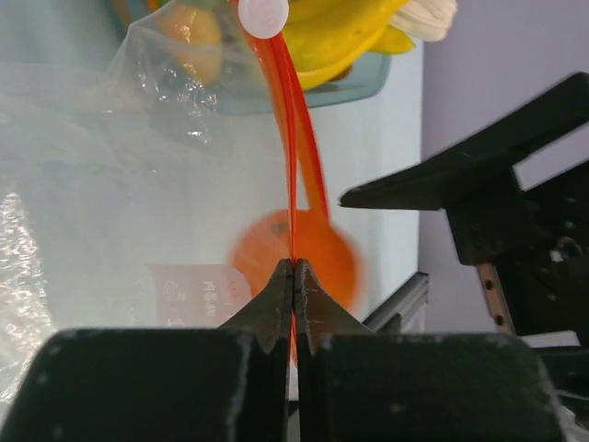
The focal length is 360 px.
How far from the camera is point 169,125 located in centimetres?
30.0

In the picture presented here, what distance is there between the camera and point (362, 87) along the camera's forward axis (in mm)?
414

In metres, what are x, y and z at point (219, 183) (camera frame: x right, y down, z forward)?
(-0.075, -0.039, 0.345)

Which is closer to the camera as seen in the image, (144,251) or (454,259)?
(144,251)

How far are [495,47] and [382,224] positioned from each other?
0.453m

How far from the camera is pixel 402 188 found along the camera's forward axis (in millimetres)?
199

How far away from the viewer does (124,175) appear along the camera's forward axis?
27.3 centimetres

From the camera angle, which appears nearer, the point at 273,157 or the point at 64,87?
the point at 64,87

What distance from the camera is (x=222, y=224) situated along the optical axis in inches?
13.88

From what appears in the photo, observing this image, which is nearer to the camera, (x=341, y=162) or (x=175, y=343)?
(x=175, y=343)

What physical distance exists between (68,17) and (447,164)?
0.839ft

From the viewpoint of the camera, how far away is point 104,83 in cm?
25.6

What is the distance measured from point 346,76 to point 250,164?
158mm

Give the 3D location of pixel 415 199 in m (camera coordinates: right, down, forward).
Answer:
(0.071, -0.015, 0.216)

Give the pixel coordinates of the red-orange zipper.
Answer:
[295, 157]

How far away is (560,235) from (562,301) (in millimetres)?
34

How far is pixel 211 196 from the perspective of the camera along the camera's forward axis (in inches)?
13.34

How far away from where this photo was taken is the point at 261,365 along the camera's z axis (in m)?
0.043
